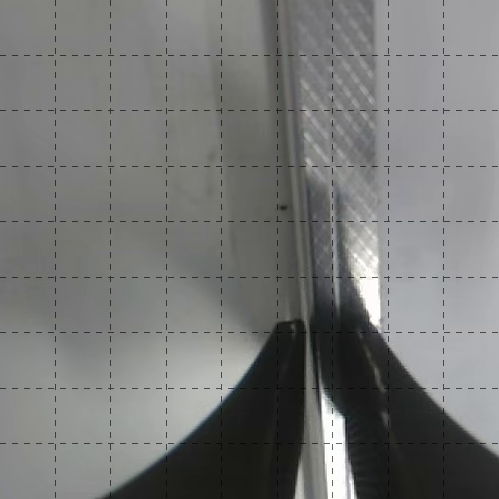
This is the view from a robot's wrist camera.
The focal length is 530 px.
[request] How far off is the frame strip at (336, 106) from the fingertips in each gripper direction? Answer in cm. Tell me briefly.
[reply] That's 0.3 centimeters to the right, 6.0 centimeters up and 0.3 centimeters forward.
